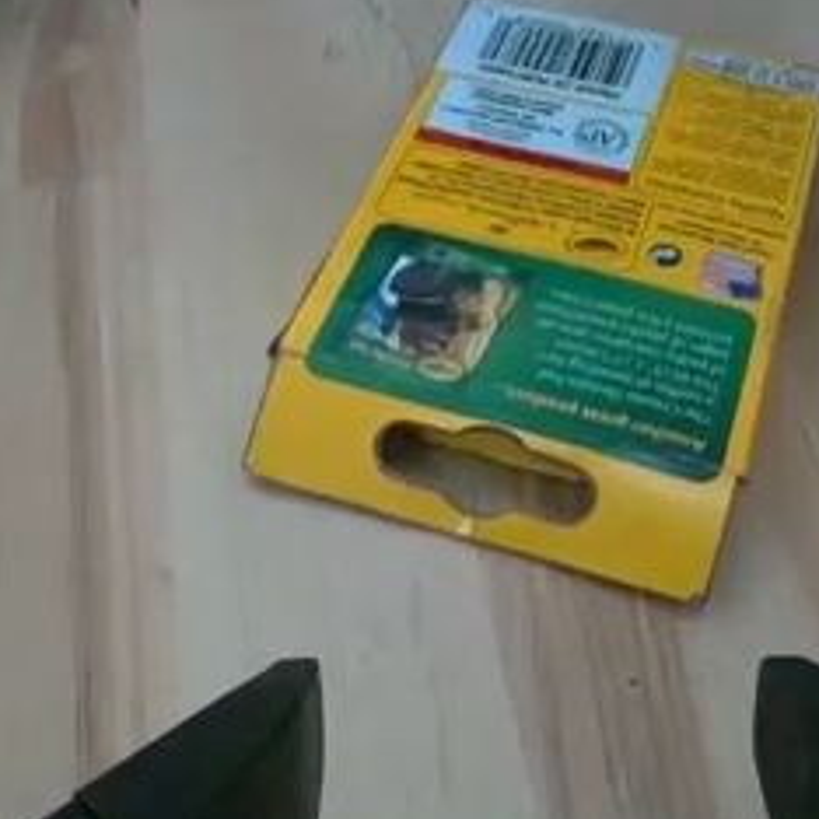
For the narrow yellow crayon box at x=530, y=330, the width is 7 centimeters.
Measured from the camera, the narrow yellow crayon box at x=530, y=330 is 17 centimeters away.
